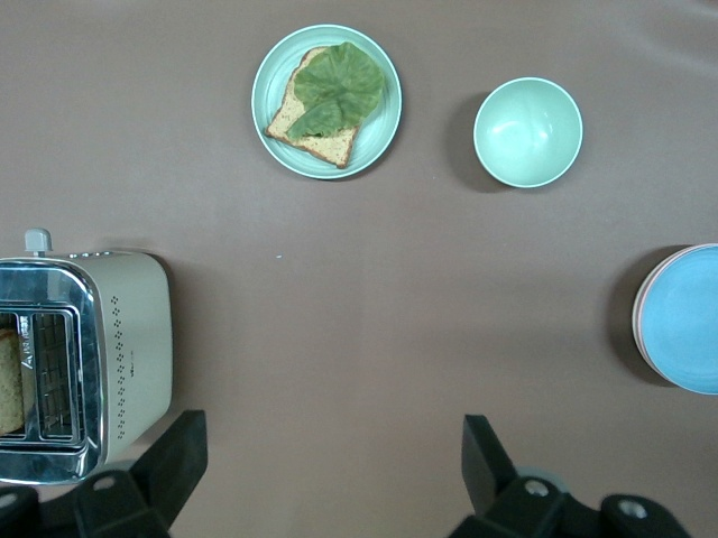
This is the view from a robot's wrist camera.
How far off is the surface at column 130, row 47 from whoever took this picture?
597 millimeters
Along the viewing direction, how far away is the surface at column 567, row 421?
622 millimeters
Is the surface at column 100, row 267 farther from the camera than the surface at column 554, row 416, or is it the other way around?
the surface at column 554, row 416
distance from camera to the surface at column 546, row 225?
599 millimeters
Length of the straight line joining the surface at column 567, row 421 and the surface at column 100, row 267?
646 millimeters
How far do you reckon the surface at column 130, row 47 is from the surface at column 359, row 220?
397 millimeters
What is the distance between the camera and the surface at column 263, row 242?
616 millimeters
